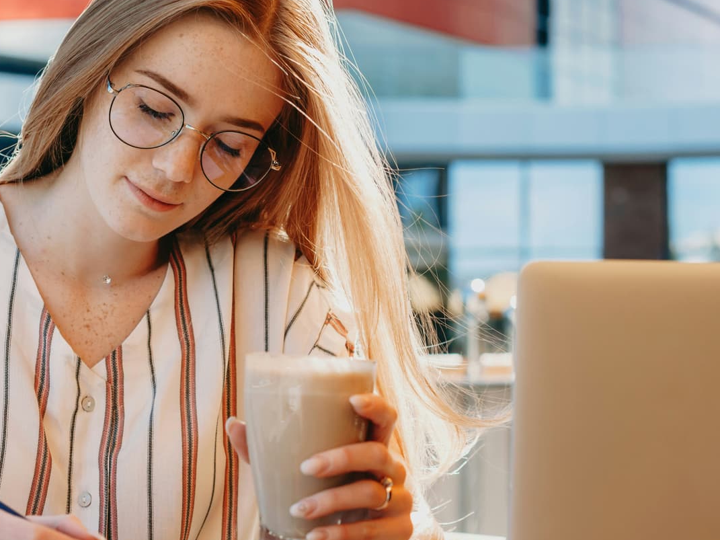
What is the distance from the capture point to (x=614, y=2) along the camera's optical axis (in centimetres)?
1723

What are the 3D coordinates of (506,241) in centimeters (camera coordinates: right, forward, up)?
(196, 1566, 38)

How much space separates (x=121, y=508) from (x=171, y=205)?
0.36m

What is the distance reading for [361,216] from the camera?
159 centimetres

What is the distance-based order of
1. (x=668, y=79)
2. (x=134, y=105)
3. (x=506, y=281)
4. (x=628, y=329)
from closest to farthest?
(x=628, y=329) → (x=134, y=105) → (x=506, y=281) → (x=668, y=79)

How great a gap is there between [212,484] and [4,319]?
0.32 m

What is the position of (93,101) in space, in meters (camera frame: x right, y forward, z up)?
(-0.32, 1.42, 0.20)

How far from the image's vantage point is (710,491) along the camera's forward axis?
81 cm

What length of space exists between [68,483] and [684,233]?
49.1 ft

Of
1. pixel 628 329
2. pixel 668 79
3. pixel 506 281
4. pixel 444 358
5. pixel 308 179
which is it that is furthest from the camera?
pixel 668 79

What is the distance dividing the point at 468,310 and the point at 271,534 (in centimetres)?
383

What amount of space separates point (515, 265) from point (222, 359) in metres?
13.9

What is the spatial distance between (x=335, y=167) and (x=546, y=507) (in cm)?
85

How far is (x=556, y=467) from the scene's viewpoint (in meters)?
0.78

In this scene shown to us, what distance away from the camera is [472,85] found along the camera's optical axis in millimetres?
14294

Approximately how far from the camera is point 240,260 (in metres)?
1.59

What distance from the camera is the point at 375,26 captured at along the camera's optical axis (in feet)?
48.5

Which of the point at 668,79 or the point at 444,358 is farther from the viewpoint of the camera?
the point at 668,79

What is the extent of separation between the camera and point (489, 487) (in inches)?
114

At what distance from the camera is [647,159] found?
15243 mm

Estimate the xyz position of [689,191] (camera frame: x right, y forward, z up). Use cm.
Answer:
(432, 1535, 102)

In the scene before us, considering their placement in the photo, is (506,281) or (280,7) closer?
(280,7)

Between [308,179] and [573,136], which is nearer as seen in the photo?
[308,179]
